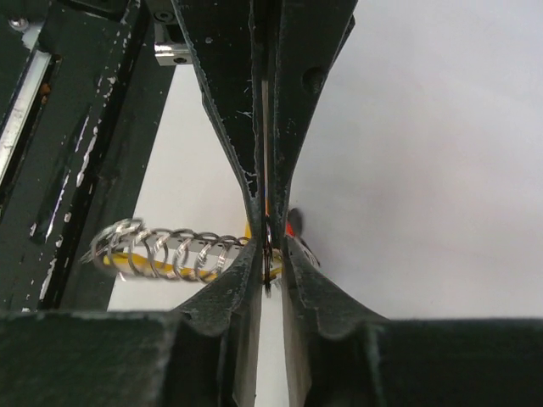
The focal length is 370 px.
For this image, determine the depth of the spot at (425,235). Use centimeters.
33.1 centimeters
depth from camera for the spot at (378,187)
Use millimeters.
329 millimeters
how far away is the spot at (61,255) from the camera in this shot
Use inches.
9.9 inches
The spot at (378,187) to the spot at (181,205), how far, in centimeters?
17.4 centimeters
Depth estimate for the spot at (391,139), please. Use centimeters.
34.5 centimeters
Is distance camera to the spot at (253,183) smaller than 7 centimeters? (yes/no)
no
